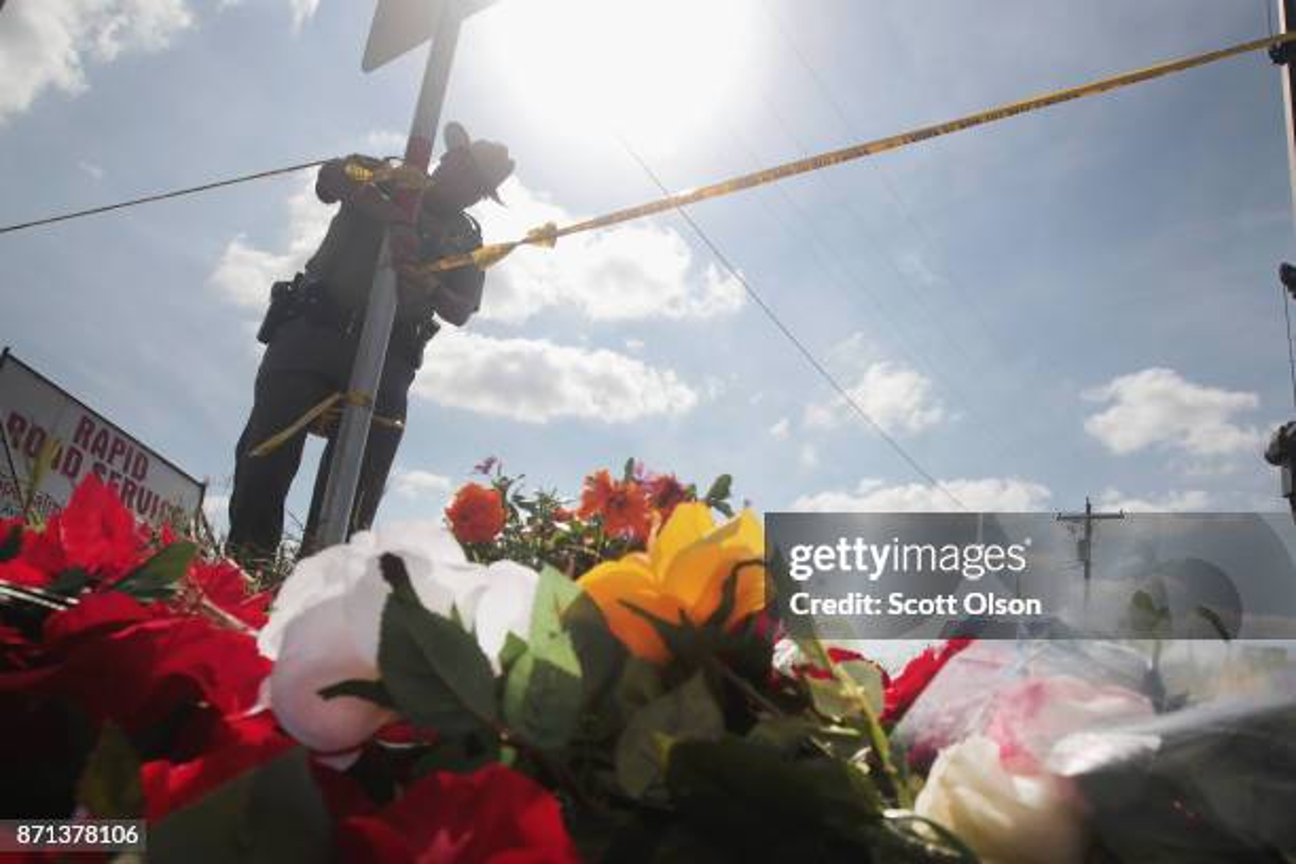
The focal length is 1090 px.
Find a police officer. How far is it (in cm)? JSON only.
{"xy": [339, 318], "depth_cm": 388.3}
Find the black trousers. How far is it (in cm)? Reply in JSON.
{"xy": [276, 409], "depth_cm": 367.1}
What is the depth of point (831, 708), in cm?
111.2
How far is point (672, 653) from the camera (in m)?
1.097
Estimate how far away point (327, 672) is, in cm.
107.7
